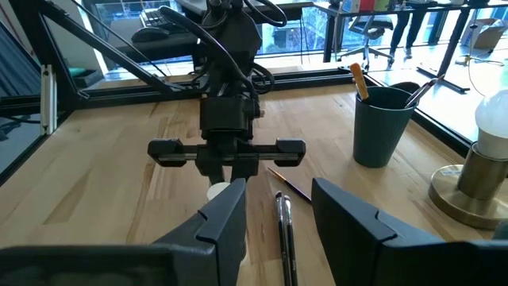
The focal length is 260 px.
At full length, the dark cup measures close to 4.7 inches.
